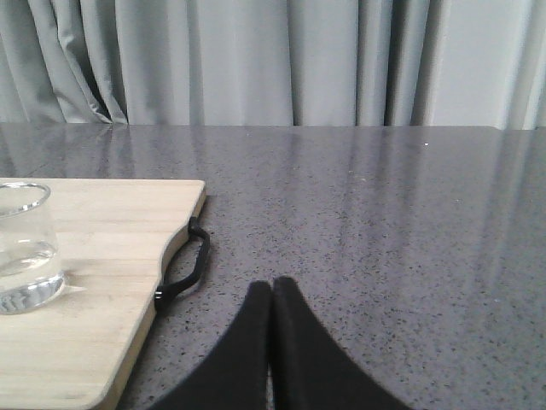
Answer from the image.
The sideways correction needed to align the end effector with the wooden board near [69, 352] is 0.103 m left.
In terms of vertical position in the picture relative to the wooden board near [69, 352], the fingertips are further up.
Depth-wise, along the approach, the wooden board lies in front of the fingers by 0.073 m.
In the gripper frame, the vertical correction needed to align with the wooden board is 0.076 m down.
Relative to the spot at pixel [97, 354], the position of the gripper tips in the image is higher.
